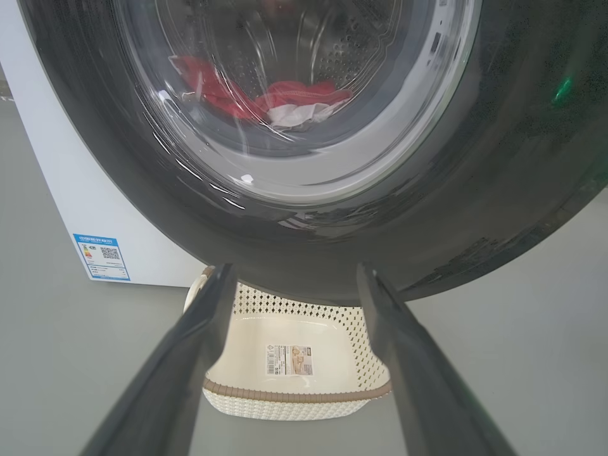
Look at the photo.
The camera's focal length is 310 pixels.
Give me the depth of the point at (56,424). 38.5 cm
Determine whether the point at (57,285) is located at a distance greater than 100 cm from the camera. No
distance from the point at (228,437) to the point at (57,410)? 24.3 cm
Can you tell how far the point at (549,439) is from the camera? 52.6 cm
